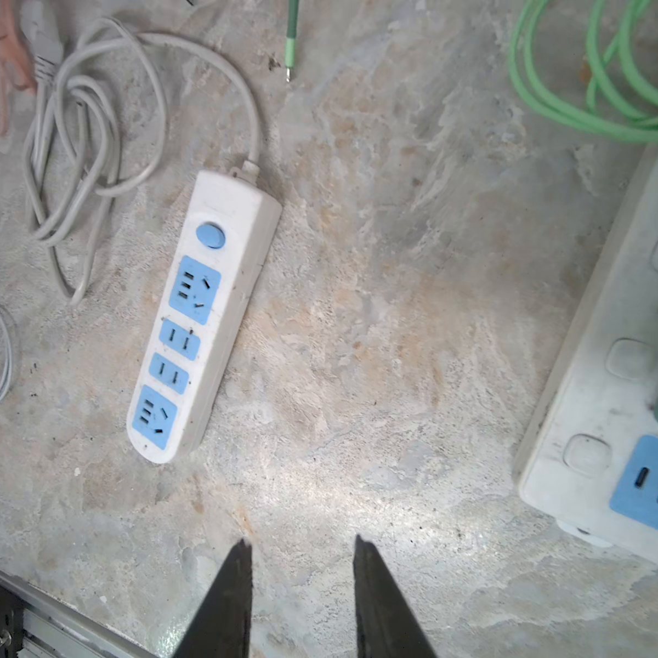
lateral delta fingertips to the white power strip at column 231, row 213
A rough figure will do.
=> Just about 5 centimeters to the left.
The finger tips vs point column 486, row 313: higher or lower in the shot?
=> The finger tips are lower in the shot.
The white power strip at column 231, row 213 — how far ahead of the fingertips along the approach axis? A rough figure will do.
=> The white power strip at column 231, row 213: 18 centimeters.
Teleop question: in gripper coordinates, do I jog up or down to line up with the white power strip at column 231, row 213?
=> Move up.
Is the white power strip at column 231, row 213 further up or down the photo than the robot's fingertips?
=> In the photo, the white power strip at column 231, row 213 appears further up.
